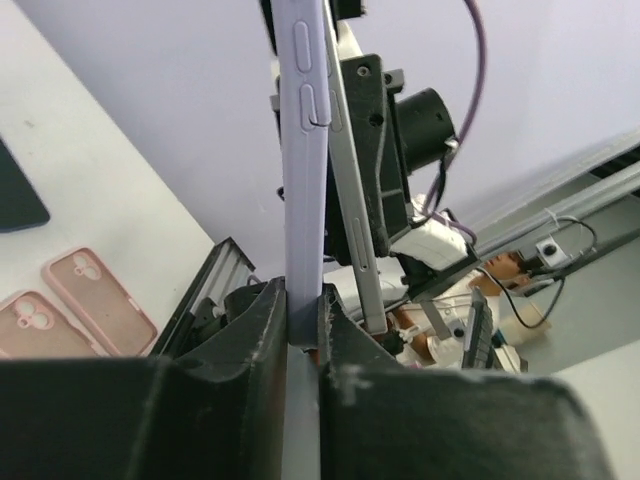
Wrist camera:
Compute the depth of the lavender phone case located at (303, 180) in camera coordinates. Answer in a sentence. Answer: The camera sees the lavender phone case located at (303, 180) at a depth of 10.9 cm.
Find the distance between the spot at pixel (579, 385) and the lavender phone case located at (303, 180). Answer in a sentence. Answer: The lavender phone case located at (303, 180) lies at a distance from the spot at pixel (579, 385) of about 264.9 cm.
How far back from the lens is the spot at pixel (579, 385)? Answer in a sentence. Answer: The camera is separated from the spot at pixel (579, 385) by 216.6 cm.
